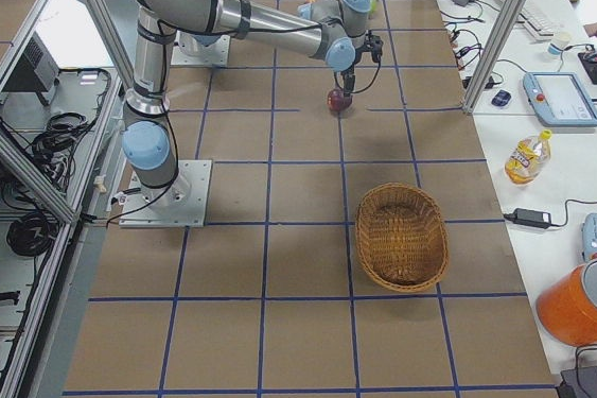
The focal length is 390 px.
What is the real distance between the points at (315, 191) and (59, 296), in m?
1.497
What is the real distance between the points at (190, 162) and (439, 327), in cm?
90.9
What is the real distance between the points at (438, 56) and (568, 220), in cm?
80.1
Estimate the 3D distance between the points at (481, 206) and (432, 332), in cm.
44.9
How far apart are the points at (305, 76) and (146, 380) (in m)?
1.189
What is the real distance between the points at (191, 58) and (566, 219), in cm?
147.9
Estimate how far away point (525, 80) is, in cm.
156.3
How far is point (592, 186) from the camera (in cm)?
133.8
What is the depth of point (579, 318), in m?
0.964
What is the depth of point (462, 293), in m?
1.062
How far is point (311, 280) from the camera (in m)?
1.088
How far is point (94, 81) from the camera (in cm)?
249.7
